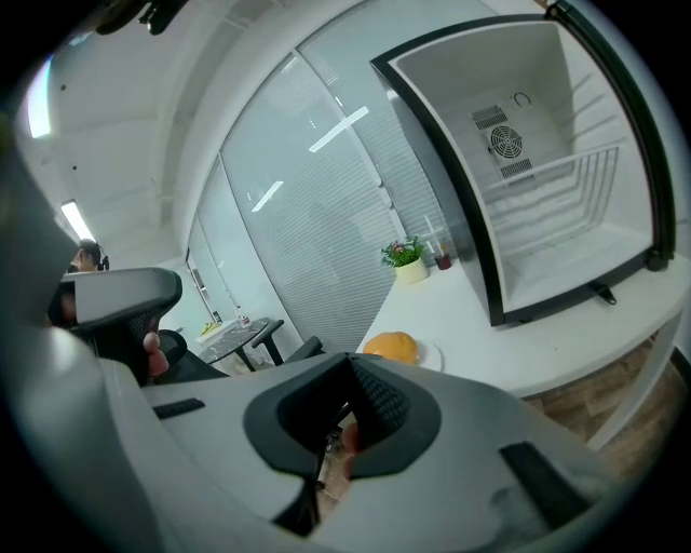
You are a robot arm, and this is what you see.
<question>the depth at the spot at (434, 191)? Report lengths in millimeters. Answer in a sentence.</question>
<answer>The spot at (434, 191) appears at a camera distance of 413 mm.</answer>
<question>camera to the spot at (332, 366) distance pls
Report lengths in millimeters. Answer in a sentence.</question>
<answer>Along the camera's viewing axis, the spot at (332, 366) is 81 mm out.</answer>
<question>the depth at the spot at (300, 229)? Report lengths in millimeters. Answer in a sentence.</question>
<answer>The distance from the camera to the spot at (300, 229) is 945 mm.</answer>
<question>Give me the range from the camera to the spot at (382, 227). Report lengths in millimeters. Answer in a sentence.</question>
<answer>The camera depth at the spot at (382, 227) is 725 mm.</answer>
